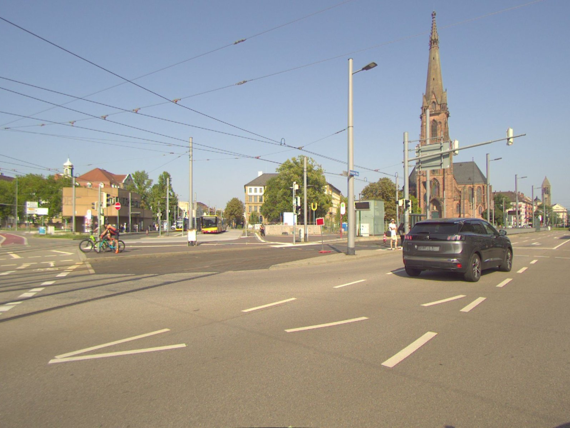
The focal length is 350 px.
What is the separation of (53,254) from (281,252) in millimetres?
11678

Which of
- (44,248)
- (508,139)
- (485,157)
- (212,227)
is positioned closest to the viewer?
(508,139)

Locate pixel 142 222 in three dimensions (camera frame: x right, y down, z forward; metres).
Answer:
(-31.22, 1.67, 76.15)

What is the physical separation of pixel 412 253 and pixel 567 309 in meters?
3.17

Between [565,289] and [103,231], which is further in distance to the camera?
[103,231]

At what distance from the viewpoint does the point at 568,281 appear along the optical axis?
29.9 feet

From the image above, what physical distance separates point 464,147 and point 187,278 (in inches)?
665

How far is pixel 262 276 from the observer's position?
1060 cm

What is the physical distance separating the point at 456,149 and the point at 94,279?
1903cm

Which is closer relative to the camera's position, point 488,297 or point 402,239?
point 488,297

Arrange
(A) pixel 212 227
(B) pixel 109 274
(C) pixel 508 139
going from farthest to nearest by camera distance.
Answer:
(A) pixel 212 227
(C) pixel 508 139
(B) pixel 109 274

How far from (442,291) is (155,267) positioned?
32.0ft

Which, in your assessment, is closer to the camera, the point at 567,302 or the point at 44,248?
the point at 567,302

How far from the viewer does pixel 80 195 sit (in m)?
59.0

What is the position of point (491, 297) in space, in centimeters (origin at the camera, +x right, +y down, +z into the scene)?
(418, 163, 720)

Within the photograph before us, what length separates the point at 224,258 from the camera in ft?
53.9

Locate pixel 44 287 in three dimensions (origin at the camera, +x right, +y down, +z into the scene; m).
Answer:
(-6.17, 1.81, 8.84)

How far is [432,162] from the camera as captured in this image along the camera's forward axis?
21251 mm

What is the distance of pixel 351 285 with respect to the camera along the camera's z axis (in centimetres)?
885

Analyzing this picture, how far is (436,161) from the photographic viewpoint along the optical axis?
21.2 metres

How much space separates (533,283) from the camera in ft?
29.0

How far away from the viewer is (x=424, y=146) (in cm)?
2155

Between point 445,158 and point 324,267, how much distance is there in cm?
1255
